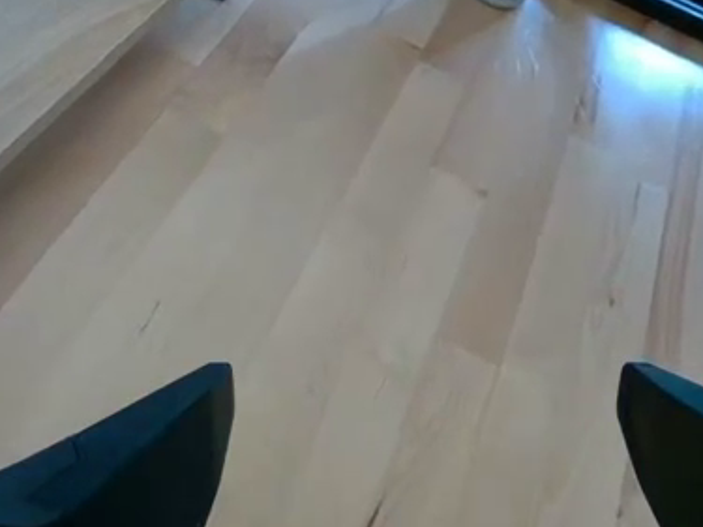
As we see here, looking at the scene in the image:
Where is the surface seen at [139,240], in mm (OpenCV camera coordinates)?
(-132, -14, 381)

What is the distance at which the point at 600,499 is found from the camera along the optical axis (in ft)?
1.169

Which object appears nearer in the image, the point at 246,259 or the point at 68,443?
the point at 68,443

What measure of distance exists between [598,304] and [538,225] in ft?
0.235

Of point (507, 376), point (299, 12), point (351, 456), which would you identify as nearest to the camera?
point (351, 456)

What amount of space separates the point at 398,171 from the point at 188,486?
0.379 m

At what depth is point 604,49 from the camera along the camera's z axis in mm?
568

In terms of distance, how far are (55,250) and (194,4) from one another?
0.784 ft

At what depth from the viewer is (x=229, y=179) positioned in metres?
0.416

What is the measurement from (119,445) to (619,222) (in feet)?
1.521

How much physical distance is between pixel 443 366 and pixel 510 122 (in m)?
0.226

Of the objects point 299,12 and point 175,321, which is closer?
point 175,321

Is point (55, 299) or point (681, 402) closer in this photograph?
point (681, 402)

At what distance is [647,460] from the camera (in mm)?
94

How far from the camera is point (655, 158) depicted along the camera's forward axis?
511mm

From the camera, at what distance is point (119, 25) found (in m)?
0.406

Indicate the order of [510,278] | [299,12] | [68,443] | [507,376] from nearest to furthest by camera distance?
1. [68,443]
2. [507,376]
3. [510,278]
4. [299,12]

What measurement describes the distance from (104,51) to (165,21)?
0.098m

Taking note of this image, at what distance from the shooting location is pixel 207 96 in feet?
1.467

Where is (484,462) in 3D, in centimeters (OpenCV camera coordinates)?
(7.9, 11.8, 35.4)

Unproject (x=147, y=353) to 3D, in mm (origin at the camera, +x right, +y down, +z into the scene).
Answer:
(-117, 52, 347)

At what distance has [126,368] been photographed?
34.1 cm

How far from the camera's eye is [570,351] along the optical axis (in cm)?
40.2
